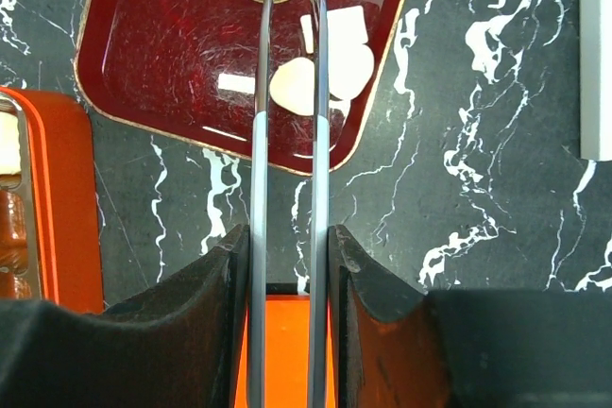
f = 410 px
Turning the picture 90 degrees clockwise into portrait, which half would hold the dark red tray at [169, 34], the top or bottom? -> Top
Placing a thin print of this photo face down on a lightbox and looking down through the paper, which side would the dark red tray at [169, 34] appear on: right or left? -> Right
